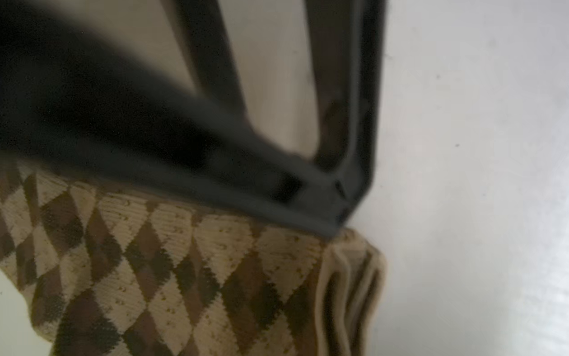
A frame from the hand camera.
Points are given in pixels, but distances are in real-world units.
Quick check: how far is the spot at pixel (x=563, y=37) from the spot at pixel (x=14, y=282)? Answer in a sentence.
The Euclidean distance from the spot at pixel (x=563, y=37) to the spot at pixel (x=14, y=282) measures 28.4 centimetres.

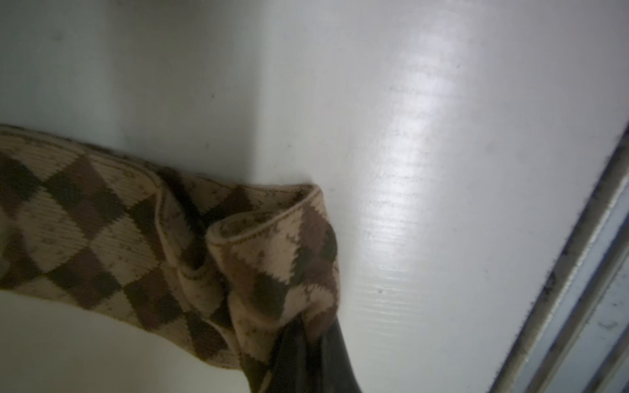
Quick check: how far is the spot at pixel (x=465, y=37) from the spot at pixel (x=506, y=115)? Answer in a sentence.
The Euclidean distance from the spot at pixel (x=465, y=37) to the spot at pixel (x=506, y=115) measures 3.2 centimetres.

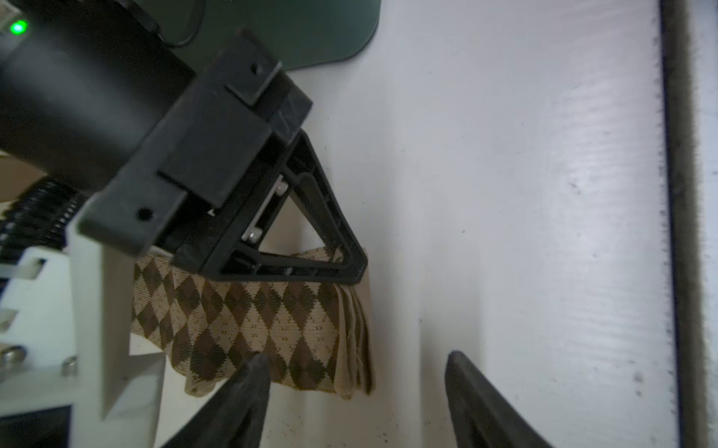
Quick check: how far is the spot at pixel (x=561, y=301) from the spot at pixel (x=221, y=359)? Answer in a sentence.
The Euclidean distance from the spot at pixel (x=561, y=301) to the spot at pixel (x=221, y=359) measures 22.2 centimetres.

